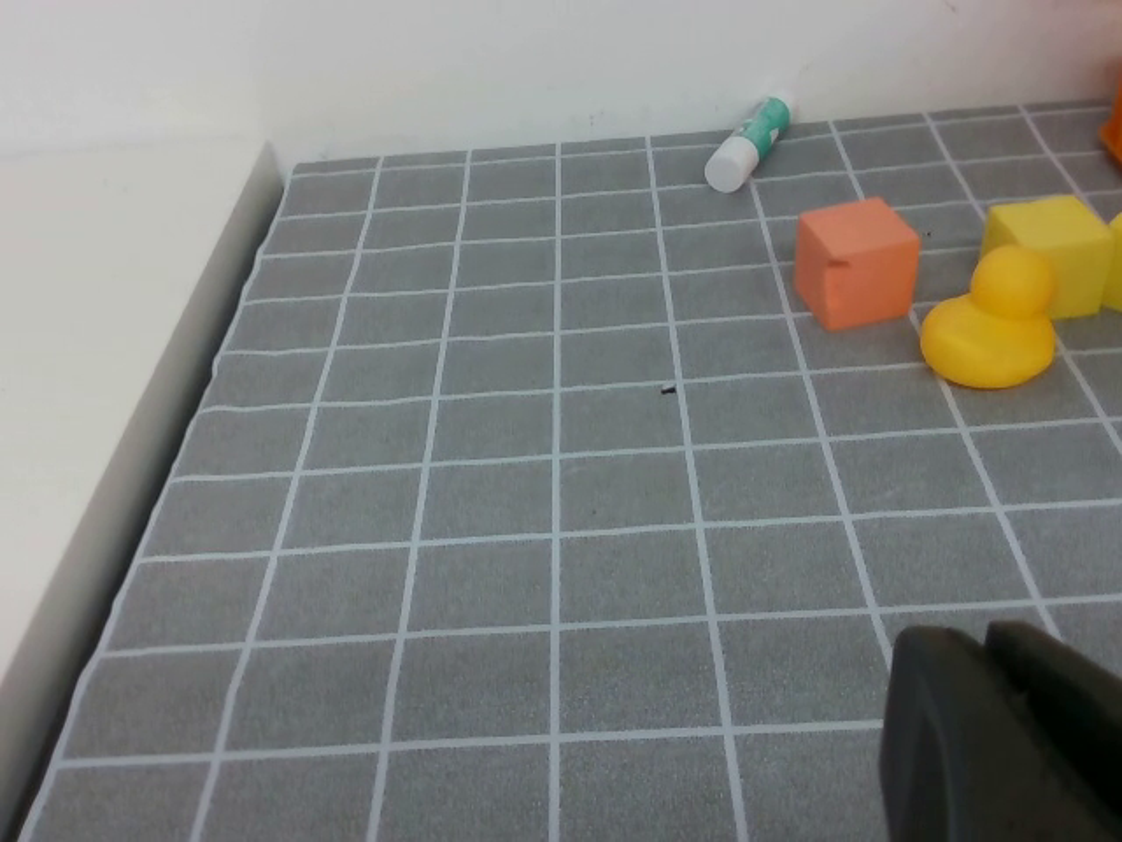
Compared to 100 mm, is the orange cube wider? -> no
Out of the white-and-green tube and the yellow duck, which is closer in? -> the yellow duck
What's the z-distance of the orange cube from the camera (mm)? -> approximately 441 mm
